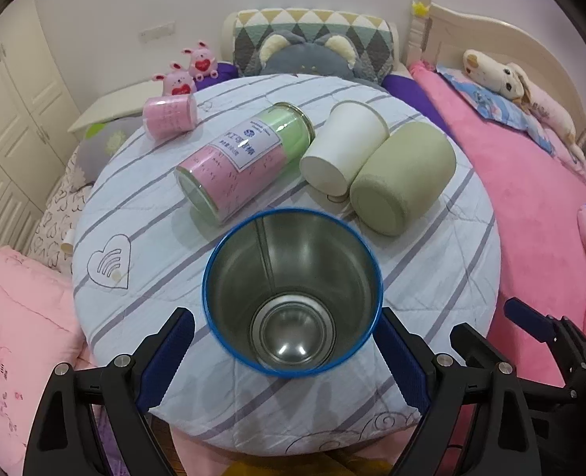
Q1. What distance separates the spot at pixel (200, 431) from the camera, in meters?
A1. I'd say 0.131 meters.

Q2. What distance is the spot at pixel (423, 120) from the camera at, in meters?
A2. It's about 0.326 meters away.

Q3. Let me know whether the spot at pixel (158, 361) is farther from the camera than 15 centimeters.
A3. no

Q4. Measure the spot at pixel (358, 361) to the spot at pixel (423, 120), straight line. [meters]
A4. Around 0.371 meters, point to point.

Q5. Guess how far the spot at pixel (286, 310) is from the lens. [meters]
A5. Close to 0.163 meters.

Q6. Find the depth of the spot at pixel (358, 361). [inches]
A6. It's about 6.3 inches away.

